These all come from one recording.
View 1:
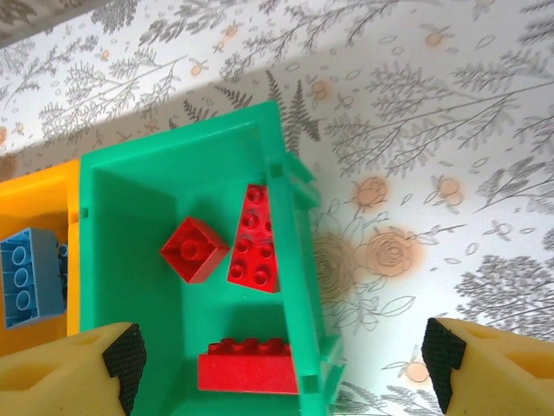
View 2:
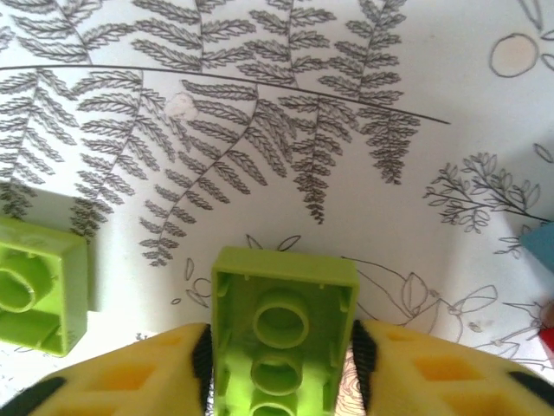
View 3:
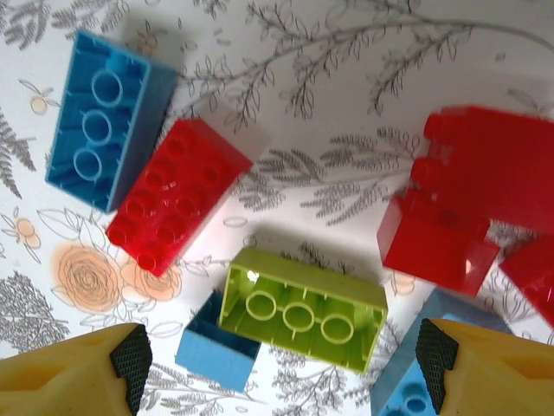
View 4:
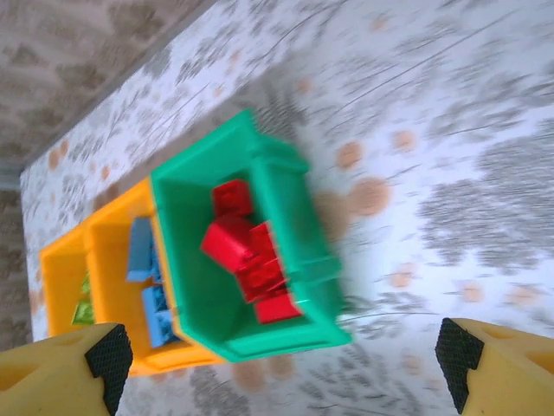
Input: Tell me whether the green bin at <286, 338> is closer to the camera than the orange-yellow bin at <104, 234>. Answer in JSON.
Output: {"result": true}
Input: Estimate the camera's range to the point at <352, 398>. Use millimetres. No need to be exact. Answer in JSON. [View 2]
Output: {"result_mm": 102}
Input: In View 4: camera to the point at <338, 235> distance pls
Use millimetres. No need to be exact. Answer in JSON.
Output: {"result_mm": 284}
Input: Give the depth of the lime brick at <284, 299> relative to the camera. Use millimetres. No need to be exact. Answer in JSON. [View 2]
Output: {"result_mm": 76}
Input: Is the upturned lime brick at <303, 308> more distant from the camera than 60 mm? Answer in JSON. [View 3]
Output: {"result": true}
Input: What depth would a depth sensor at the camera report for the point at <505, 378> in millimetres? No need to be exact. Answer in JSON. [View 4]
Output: {"result_mm": 67}
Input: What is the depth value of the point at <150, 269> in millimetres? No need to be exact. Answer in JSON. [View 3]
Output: {"result_mm": 141}
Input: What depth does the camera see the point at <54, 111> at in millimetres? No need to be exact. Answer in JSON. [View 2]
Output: {"result_mm": 78}
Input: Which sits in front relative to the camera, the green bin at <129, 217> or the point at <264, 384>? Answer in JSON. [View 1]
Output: {"result": "point at <264, 384>"}
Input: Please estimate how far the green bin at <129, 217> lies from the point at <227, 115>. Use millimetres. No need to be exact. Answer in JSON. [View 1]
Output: {"result_mm": 95}
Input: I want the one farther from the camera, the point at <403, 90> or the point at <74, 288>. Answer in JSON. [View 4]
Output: {"result": "point at <74, 288>"}
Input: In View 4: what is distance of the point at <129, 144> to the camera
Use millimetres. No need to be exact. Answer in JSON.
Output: {"result_mm": 459}
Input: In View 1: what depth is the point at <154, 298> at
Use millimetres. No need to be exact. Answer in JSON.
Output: {"result_mm": 215}
